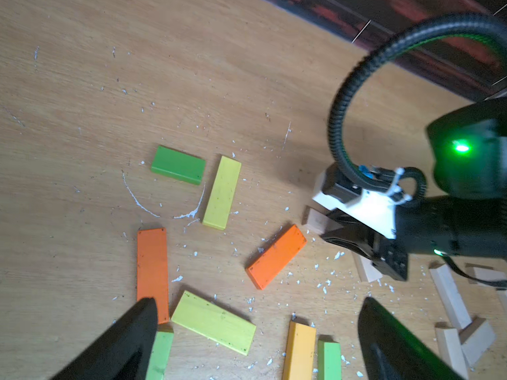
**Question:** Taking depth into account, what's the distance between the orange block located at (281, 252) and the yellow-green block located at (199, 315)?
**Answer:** The yellow-green block located at (199, 315) lies at a distance from the orange block located at (281, 252) of about 4.6 inches.

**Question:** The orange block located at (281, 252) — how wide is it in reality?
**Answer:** The orange block located at (281, 252) has a width of 1.2 inches.

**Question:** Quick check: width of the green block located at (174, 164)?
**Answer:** A gripper closing on the green block located at (174, 164) needs an opening of about 1.2 inches.

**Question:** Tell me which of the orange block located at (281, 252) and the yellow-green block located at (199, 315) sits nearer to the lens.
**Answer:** In the depth comparison of the orange block located at (281, 252) and the yellow-green block located at (199, 315), the closer one is the yellow-green block.

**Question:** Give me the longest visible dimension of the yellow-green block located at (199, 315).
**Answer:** The longest measurement of the yellow-green block located at (199, 315) is around 3.4 inches.

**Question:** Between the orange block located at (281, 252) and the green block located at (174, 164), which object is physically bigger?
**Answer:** Between the green block located at (174, 164) and the orange block located at (281, 252), the one that would be longer end to end is the orange block.

